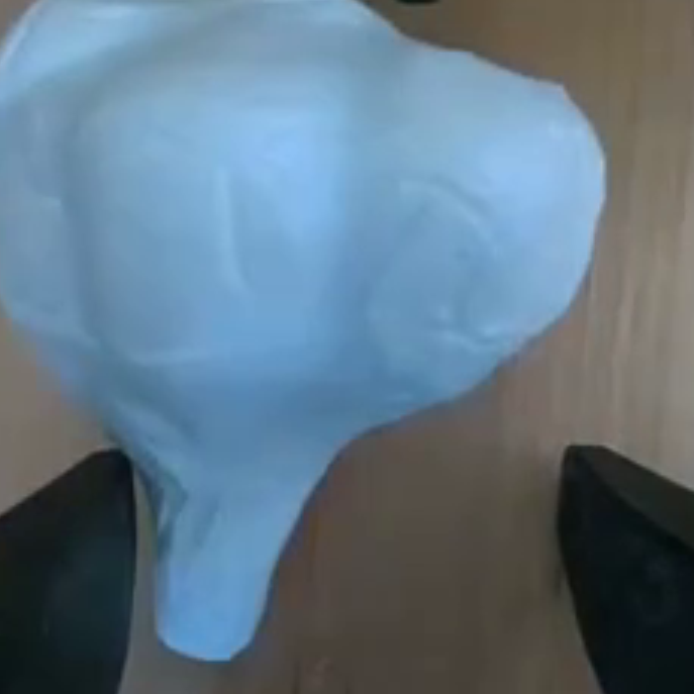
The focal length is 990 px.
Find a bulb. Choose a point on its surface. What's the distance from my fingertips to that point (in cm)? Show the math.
Where the fingertips would meet: pixel (348, 498), depth ≈ 10.9 cm
Bulb: pixel (271, 265), depth ≈ 7.6 cm
Ahead = object depth − fingertip depth = 7.6 − 10.9 = -3.3 cm
Right of the fingertips ≈ -0.9 cm
Down from the fingertips ≈ -2.3 cm
Straight-line distance = √(ahead² + right² + down²) = √((-3.3)² + (-0.9)² + (-2.3)²) = 4.1 cm
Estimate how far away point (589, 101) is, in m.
0.117
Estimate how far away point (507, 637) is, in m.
0.109
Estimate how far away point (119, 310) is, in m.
0.079
